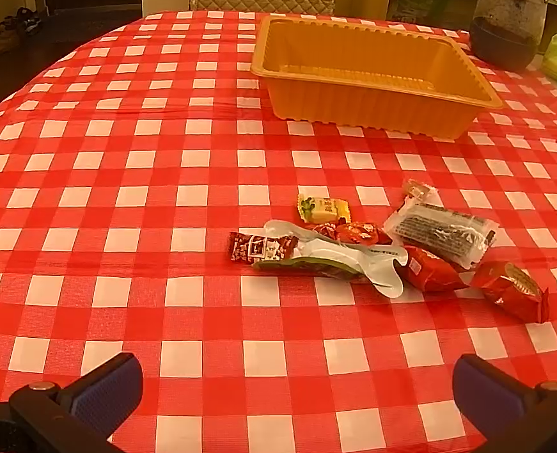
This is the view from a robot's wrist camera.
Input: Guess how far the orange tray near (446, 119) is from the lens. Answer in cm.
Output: 49.1 cm.
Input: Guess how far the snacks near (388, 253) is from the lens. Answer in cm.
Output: 35.1 cm.
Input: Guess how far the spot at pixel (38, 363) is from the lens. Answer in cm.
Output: 28.5 cm.
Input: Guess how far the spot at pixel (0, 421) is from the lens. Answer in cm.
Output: 8.1 cm.
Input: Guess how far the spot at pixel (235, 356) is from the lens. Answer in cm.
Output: 30.4 cm.
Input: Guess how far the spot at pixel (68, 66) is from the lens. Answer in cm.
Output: 60.6 cm.
